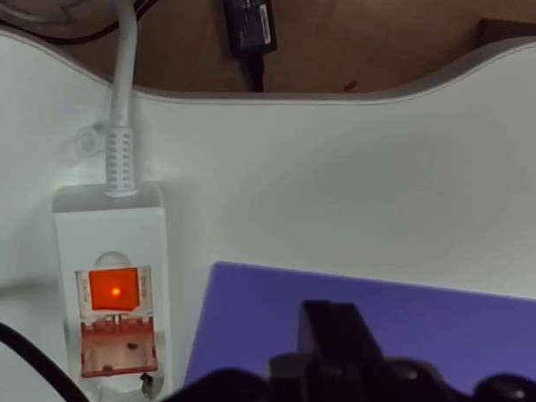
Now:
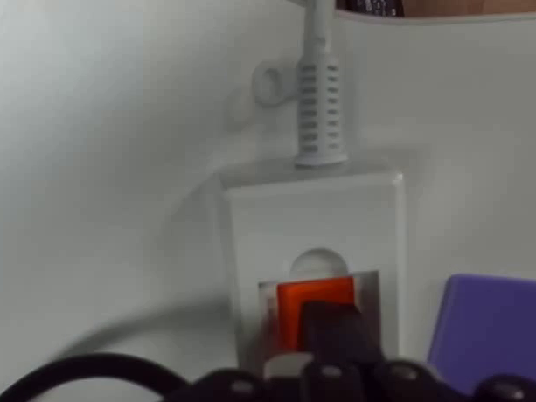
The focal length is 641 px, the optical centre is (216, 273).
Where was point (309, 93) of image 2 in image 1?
[111, 151]
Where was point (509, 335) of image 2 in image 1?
[254, 302]
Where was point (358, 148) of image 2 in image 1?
[151, 179]
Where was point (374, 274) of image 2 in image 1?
[149, 268]
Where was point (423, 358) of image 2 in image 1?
[198, 316]
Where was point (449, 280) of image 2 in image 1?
[213, 265]
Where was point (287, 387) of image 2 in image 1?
on the gripper
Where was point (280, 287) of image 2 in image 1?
[90, 273]
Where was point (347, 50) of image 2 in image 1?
[141, 119]
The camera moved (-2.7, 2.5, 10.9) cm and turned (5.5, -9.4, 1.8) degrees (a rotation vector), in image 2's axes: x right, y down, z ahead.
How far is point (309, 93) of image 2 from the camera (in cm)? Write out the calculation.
Same point in image 1: (111, 151)
Lens distortion: small
With the camera's turn undone = (111, 151) rotated by (-5.5, 9.4, -1.8) degrees = (215, 217)
Disparity in y = 217 - 93 = 124 px
Pixels from centre = 217 - 273 = -56 px
Depth = (focal length × move down - pixels from centre × move ahead) / disparity = (641 × 2.5 - (-56) × 10.9) / 124 = (1602.5 - (-610.4)) / 124 = 2212.9 / 124 = 17.8 cm
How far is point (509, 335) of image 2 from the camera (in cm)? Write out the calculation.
Same point in image 1: (254, 302)
Lens distortion: small
With the camera's turn undone = (254, 302) rotated by (-5.5, 9.4, -1.8) degrees = (364, 363)
Disparity in x = 364 - 509 = -145 px
Pixels from centre = 364 - 216 = 148 px
Depth = (focal length × move right - pixels from centre × move ahead) / disparity = (641 × (-2.7) - 148 × 10.9) / (-145) = (-1730.7 - 1613.2) / (-145) = -3343.9 / (-145) = 23.1 cm
